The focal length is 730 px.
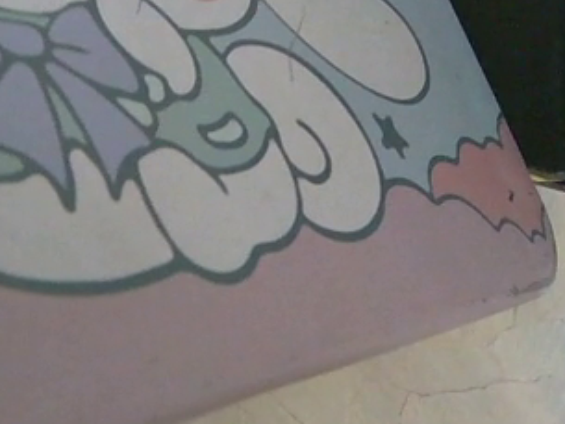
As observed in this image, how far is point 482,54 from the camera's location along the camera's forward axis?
12.7 cm

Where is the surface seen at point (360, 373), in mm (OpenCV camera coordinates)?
(20, 42, 191)

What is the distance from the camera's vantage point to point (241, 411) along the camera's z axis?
0.503 ft

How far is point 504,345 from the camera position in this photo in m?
0.26

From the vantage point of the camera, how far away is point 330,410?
6.90 inches

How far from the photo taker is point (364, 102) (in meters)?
0.09

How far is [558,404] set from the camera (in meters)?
0.27

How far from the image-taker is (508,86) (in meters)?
0.13

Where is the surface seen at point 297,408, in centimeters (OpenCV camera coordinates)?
(0.3, 4.5, 16.6)

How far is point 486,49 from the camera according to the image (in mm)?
127

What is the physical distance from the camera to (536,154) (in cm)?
12.4
